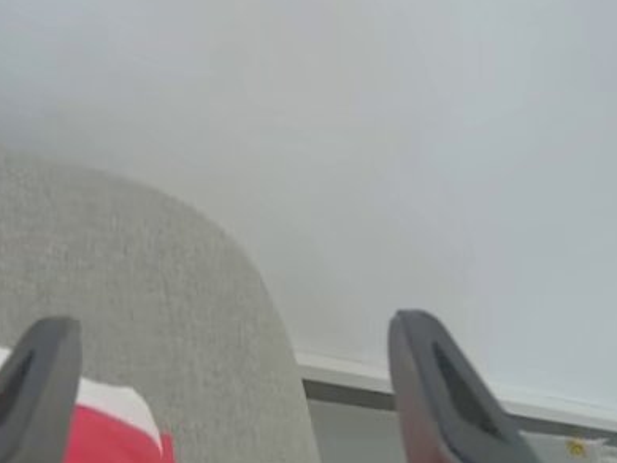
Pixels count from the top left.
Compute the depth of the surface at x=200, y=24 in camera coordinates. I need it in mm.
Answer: 418 mm
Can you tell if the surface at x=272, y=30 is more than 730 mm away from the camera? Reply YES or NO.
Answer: NO
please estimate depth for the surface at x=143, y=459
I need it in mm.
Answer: 239 mm
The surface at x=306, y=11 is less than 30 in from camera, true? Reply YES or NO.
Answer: YES
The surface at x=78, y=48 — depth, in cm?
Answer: 41.3 cm
